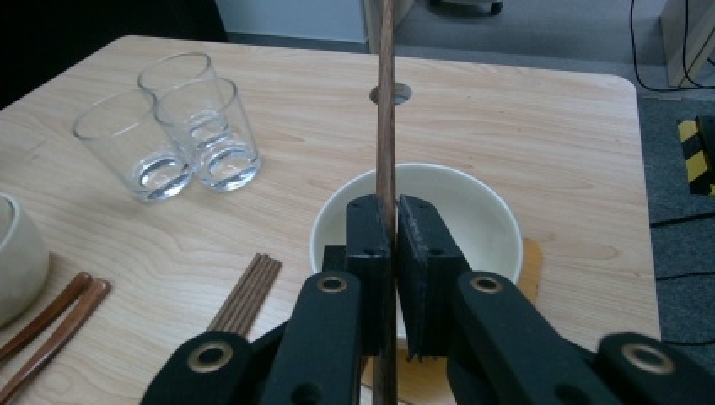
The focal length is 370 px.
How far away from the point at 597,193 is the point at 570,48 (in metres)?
1.52

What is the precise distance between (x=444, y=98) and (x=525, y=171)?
0.13 metres

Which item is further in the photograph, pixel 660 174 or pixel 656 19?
pixel 656 19

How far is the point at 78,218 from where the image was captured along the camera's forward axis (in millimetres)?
362

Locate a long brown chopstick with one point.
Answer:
(385,102)

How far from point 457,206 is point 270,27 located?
1.81 meters

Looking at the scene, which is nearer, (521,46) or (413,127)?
(413,127)

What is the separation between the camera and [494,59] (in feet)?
4.98

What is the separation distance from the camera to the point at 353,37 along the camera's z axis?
1643 millimetres

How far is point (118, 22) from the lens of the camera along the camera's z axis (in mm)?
1450

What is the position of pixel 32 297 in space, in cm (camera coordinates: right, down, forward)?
(-26.2, 7.7, 29.5)

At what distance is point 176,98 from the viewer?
340mm

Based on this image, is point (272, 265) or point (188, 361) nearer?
point (188, 361)

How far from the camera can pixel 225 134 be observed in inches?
12.50

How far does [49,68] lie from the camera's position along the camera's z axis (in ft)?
4.48

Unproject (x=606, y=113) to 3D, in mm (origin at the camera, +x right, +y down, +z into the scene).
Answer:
(247, -88, 360)

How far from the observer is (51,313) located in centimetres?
28.7

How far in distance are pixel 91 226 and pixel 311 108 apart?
0.26m
